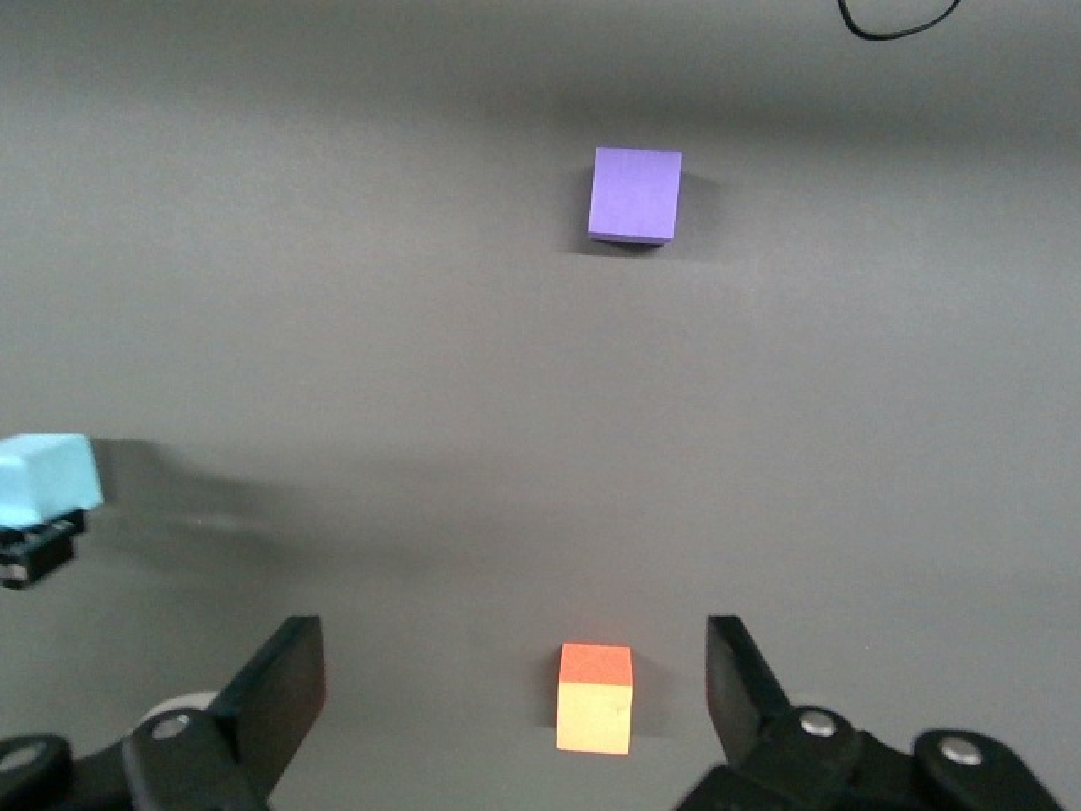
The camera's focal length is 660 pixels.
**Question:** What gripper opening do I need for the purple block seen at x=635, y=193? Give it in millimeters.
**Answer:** about 61 millimeters

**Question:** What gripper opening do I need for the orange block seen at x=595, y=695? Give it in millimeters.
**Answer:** about 62 millimeters

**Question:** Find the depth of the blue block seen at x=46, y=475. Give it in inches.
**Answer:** about 19.6 inches

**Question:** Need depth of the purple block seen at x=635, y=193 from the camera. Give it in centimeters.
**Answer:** about 46.4 centimeters

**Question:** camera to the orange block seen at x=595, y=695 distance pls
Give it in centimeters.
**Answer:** about 53.0 centimeters

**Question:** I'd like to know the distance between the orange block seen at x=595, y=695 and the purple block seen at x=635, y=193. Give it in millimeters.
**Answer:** about 392 millimeters

